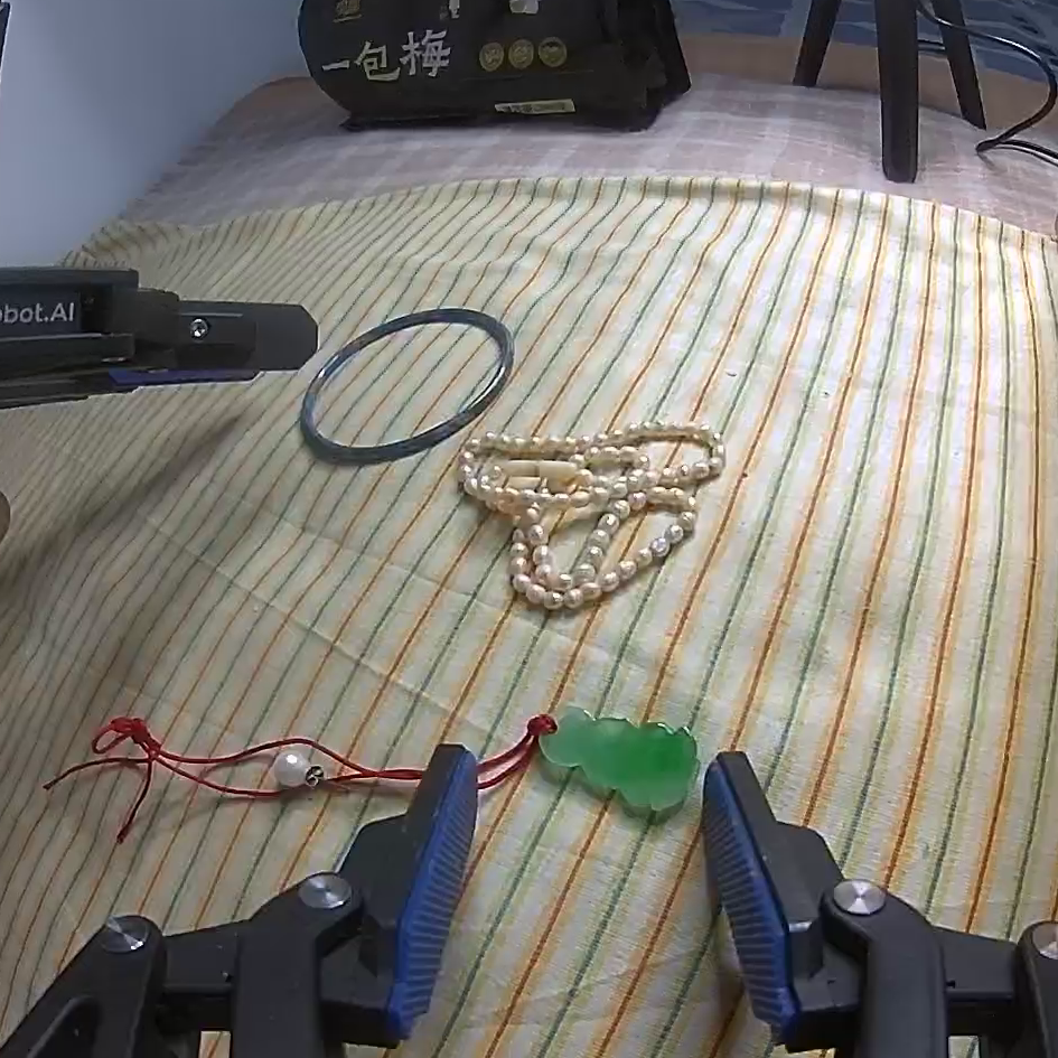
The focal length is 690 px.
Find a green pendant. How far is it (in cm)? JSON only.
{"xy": [645, 766], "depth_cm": 13.0}
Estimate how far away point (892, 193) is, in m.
0.23
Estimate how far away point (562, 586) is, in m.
0.15
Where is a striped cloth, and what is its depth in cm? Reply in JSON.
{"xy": [876, 605], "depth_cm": 13.9}
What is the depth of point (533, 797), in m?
0.13
